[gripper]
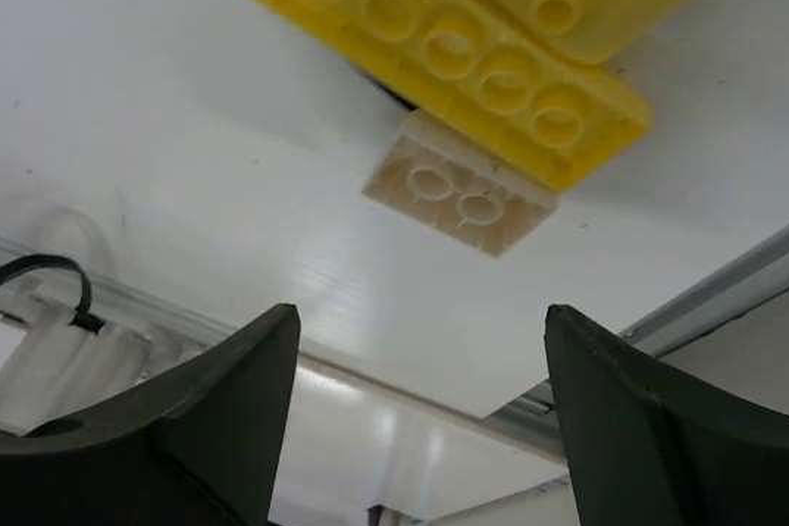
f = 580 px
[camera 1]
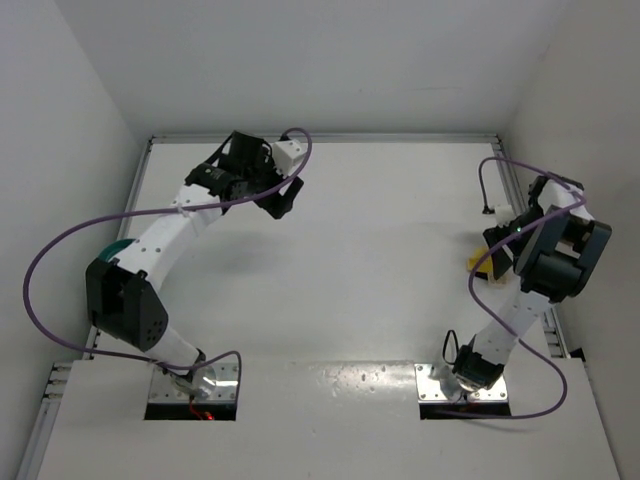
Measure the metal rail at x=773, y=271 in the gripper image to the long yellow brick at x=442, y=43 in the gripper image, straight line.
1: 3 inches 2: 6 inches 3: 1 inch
2
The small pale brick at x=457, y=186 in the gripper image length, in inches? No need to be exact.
2 inches
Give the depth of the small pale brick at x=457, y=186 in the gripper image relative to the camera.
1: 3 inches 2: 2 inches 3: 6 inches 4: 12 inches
3
